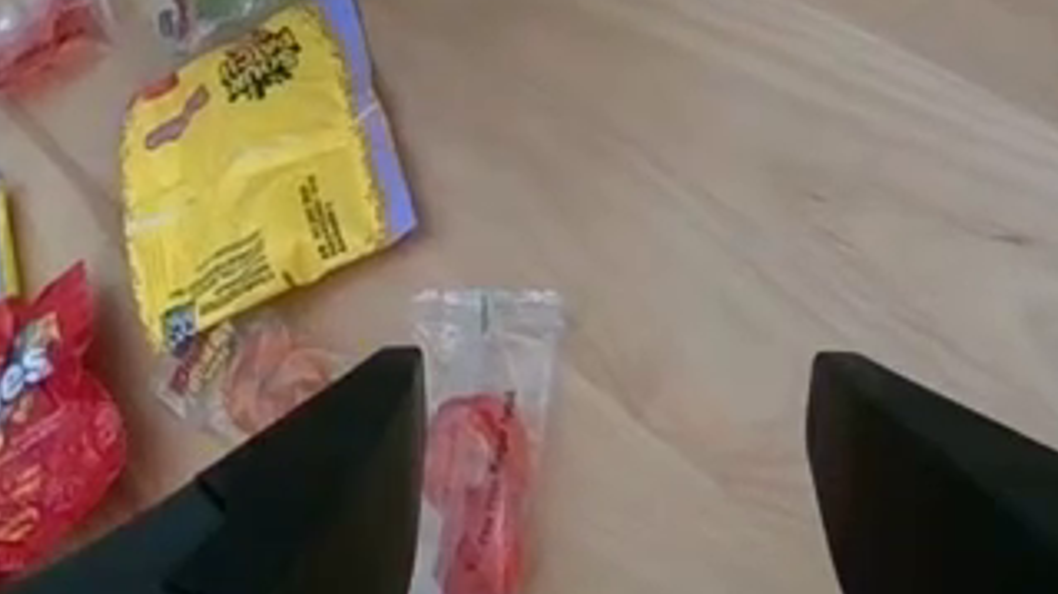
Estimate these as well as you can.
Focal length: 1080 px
The estimated width of the yellow candy packet seen at (270, 197) is 7.6 centimetres.
From where the picture was taken, the red candy packet seen at (48, 456) is about 27.1 centimetres away.
The segment joining the yellow candy packet seen at (270, 197) and the red candy packet seen at (48, 456) has a length of 8.8 centimetres.
